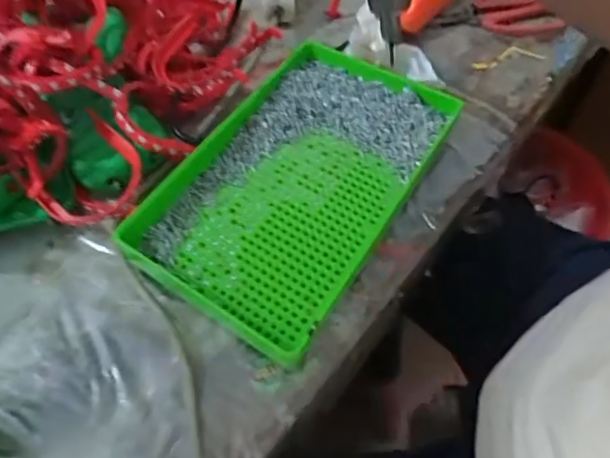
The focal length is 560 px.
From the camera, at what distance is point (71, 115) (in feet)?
1.425

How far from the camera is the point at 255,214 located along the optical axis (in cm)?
41.6

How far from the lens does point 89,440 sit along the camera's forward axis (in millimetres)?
338

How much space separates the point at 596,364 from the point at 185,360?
24.7 centimetres

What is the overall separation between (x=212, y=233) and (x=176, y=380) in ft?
0.349

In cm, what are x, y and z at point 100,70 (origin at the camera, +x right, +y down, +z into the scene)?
(-15.8, -12.3, 41.8)

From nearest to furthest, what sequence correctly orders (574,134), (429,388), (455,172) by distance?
(455,172), (429,388), (574,134)

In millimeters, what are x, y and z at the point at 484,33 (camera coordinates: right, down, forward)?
(176, -192, 541)

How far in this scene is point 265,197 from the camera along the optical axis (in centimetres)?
42.6

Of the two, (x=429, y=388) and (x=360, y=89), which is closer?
(x=360, y=89)

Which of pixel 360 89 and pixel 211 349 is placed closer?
pixel 211 349

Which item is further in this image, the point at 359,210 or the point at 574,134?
the point at 574,134

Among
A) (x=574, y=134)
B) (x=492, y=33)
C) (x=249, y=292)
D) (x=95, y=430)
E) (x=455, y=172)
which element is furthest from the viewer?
(x=574, y=134)

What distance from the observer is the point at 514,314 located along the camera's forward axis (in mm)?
553

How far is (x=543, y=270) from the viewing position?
54.0 cm

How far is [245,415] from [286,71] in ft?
0.921

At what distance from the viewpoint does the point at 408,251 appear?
1.382 feet

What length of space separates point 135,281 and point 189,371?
3.08 inches

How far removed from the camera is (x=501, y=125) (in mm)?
476

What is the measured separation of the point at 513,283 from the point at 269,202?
0.271m

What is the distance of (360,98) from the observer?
461 millimetres

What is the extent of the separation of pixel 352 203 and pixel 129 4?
1.076 feet

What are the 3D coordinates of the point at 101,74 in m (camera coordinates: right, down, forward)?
(-0.158, -0.119, 0.420)
